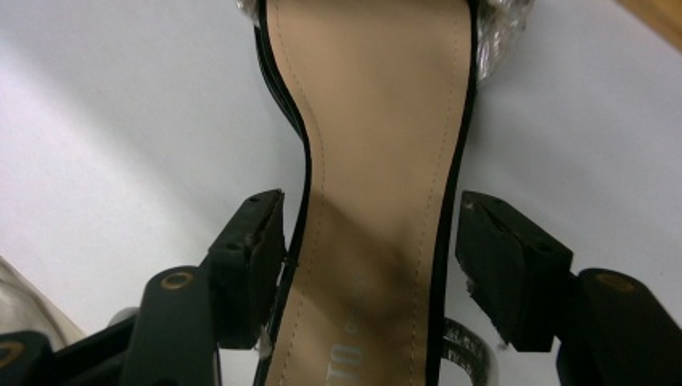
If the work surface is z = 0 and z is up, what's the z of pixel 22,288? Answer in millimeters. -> 0 millimetres
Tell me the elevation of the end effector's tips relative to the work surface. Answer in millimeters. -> 35 millimetres
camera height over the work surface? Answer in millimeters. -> 147 millimetres
